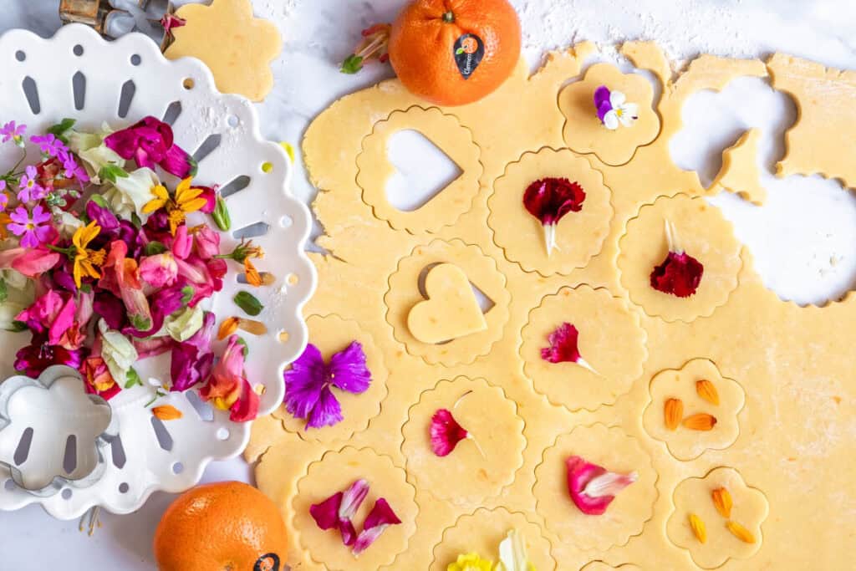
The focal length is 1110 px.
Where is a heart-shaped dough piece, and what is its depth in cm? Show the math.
Pixel: (446, 308)
Endpoints: (432, 343), (461, 269)
Apparent size = √((461 − 432)² + (343 − 269)²) = 79 px
Physical size ≈ 3.8 cm
Distance from the camera = focal length × physical size ÷ apparent size = 1110 × 3.8 ÷ 79 = 53.4 cm
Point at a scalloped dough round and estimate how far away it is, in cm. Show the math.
Pixel: (619, 507)
Endpoints: (584, 549), (606, 427)
Apparent size = √((606 − 584)² + (549 − 427)²) = 124 px
Physical size ≈ 6.0 cm
Distance from the camera = focal length × physical size ÷ apparent size = 1110 × 6.0 ÷ 124 = 53.7 cm
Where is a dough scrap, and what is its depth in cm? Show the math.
Pixel: (741, 170)
Endpoints: (741, 197), (746, 130)
Apparent size = √((746 − 741)² + (197 − 130)²) = 67 px
Physical size ≈ 3.2 cm
Distance from the camera = focal length × physical size ÷ apparent size = 1110 × 3.2 ÷ 67 = 53.0 cm
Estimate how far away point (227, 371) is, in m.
0.498
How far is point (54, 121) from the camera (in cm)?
50.5
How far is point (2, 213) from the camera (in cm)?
49.1
